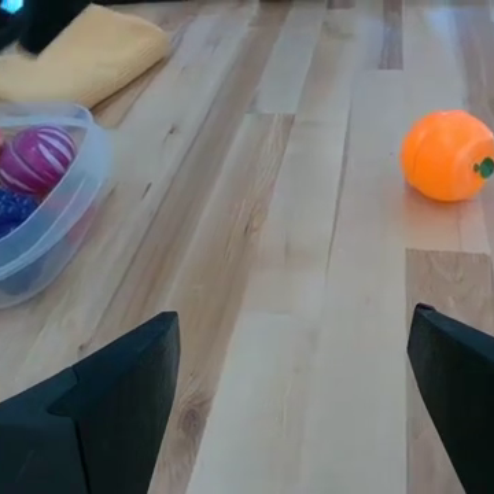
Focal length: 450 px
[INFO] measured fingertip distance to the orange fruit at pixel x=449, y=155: 20 cm
